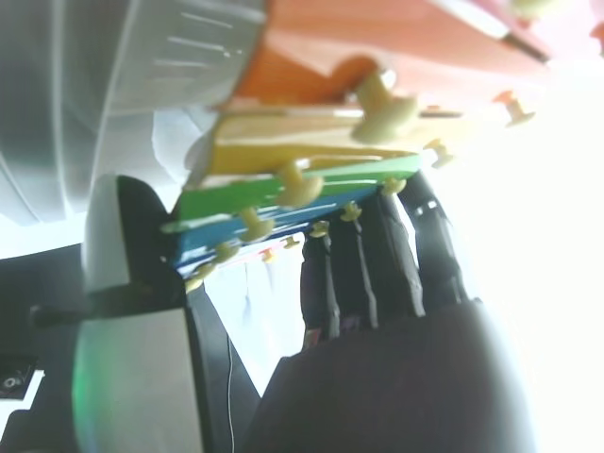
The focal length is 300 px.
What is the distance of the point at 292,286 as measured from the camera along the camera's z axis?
1.306 ft

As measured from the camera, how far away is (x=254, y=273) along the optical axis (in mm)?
426
